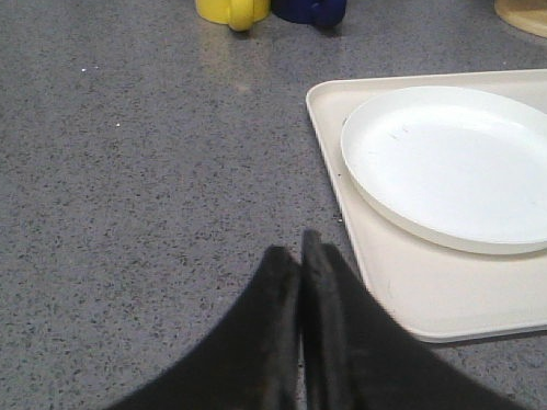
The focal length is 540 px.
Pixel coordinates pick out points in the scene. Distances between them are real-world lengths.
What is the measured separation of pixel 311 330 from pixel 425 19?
0.59m

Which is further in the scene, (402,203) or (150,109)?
(150,109)

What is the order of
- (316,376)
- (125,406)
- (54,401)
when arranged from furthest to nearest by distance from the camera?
(54,401) > (316,376) > (125,406)

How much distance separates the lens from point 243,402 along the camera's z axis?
0.07 m

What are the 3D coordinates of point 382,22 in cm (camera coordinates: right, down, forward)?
(12.5, -21.1, 60.3)

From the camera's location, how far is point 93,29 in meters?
0.57

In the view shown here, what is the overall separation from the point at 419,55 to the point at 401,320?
33.4 cm

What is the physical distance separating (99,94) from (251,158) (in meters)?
0.16

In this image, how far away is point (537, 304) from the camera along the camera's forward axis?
310 mm

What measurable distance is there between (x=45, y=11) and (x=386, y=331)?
2.085ft

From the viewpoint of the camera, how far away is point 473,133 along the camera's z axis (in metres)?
0.43

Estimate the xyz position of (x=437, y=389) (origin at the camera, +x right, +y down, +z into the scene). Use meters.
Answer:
(0.020, 0.022, 0.067)

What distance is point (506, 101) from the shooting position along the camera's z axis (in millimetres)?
443

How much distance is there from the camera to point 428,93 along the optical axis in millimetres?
459

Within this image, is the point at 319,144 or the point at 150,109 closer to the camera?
the point at 319,144

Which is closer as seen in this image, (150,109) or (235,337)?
(235,337)

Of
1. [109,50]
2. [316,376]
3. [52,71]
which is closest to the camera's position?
[316,376]

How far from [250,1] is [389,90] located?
0.564 ft

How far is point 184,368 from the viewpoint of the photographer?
7.4 centimetres

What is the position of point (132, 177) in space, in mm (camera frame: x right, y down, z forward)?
(-101, -20, 392)

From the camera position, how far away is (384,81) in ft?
1.58

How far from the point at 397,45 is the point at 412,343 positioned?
527 millimetres

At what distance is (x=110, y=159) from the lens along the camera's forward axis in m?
0.41
